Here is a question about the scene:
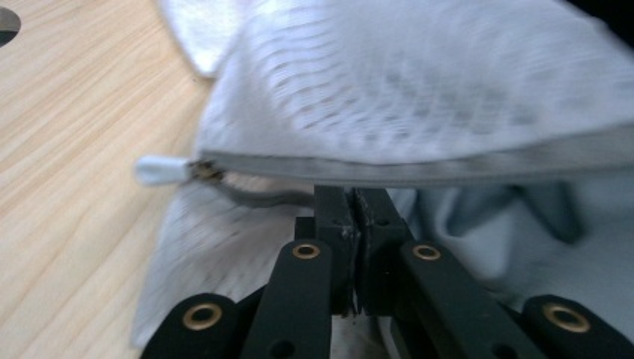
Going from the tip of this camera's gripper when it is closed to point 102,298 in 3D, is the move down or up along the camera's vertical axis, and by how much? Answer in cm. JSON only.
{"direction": "down", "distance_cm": 3.9}

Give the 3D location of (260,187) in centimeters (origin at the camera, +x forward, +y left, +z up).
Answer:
(15.1, 2.6, -0.4)

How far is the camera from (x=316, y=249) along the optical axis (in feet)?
0.241

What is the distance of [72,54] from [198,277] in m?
0.166

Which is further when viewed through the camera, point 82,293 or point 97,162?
point 97,162

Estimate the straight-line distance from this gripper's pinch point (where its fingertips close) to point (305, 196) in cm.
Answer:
3.8

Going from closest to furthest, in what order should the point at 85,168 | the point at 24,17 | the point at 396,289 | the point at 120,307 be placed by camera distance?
the point at 396,289 < the point at 120,307 < the point at 85,168 < the point at 24,17

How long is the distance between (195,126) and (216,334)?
14.0 cm

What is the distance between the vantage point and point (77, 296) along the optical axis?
12.5 cm

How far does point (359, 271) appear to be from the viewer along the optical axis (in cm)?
8.2

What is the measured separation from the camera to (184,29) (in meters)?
0.205

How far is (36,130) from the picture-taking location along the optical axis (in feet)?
0.526

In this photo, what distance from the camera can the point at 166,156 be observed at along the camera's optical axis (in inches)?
6.30

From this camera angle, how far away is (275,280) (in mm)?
63

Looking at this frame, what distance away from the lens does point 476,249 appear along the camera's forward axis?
136 millimetres

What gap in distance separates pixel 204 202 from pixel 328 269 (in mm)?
90

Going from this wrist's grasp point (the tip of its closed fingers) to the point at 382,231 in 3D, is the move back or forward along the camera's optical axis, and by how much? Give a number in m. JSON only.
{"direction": "back", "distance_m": 0.035}

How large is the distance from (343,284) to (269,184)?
0.081m

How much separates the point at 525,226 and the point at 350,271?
0.113m

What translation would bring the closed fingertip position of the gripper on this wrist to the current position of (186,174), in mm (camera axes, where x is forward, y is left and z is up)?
(28, 67, 10)

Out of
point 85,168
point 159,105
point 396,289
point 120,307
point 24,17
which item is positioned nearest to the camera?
point 396,289

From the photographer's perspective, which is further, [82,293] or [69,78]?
[69,78]

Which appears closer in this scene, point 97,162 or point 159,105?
point 97,162

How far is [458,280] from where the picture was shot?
63 mm

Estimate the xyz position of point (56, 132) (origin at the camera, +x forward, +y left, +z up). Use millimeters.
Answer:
(161, 131, 24)

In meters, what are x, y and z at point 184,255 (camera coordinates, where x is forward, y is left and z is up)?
(0.121, 0.050, -0.028)

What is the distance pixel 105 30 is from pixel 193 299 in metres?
0.214
